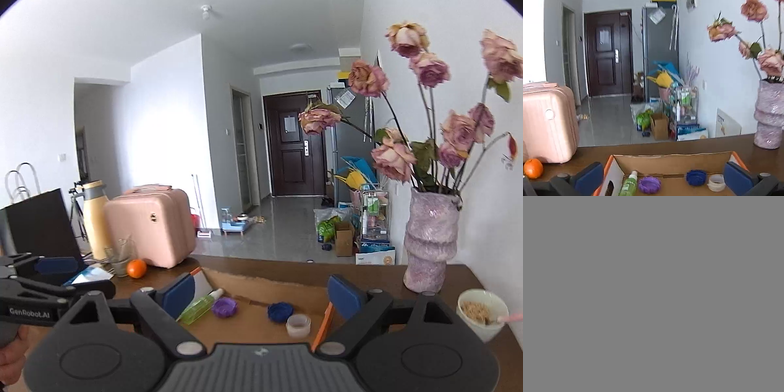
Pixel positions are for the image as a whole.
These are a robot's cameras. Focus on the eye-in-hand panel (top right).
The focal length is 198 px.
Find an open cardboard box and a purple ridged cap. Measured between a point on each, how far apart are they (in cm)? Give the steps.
Open cardboard box: at (671, 160), depth ≈ 50.8 cm
Purple ridged cap: at (650, 184), depth ≈ 46.0 cm
Gap in the image plane ≈ 7.2 cm
Depth gap = 50.8 − 46.0 = 4.8 cm
Total distance = √(gap in the image plane² + depth gap²) = √(7.2² + 4.8²) = 8.7 cm
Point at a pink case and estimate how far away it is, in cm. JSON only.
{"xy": [535, 121], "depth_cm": 49.6}
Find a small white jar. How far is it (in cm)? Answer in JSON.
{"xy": [716, 182], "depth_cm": 45.4}
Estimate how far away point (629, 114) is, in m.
3.428
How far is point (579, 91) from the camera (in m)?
4.162
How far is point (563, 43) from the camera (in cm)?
319.7
